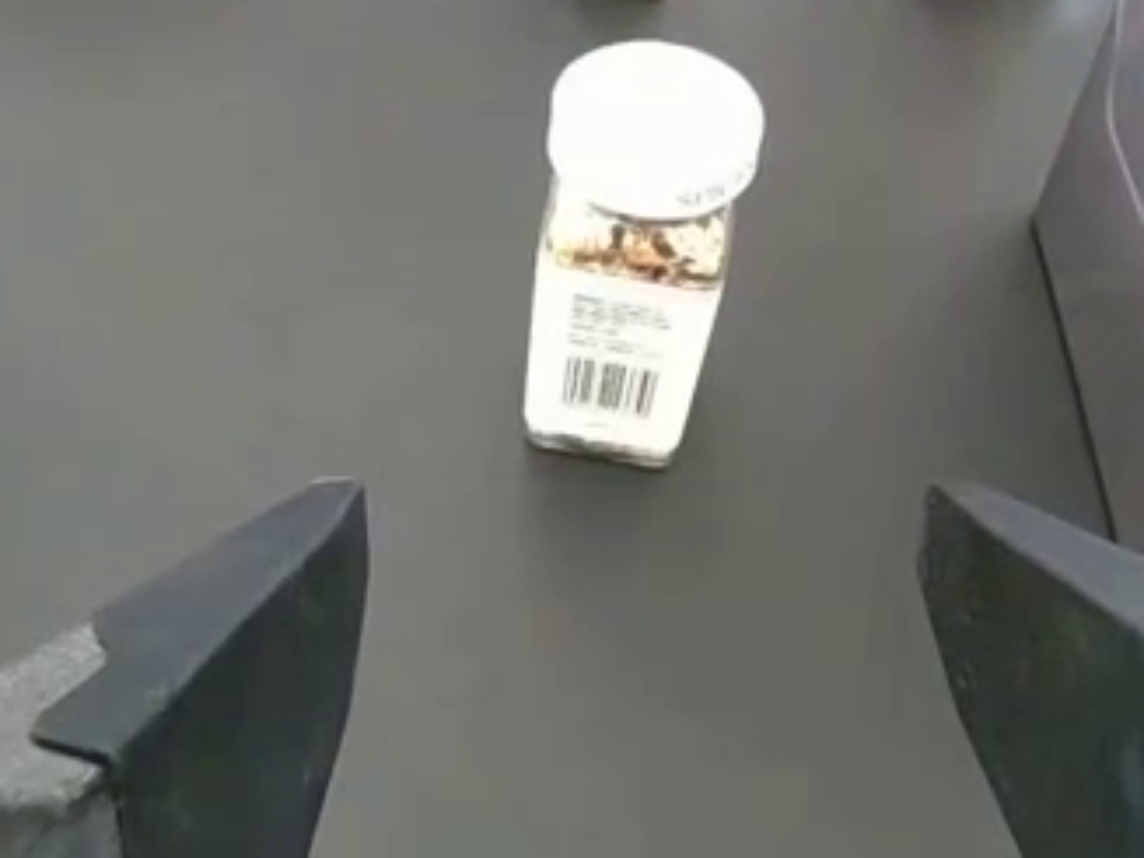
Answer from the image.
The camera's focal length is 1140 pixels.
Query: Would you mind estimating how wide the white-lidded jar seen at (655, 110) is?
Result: 4.2cm
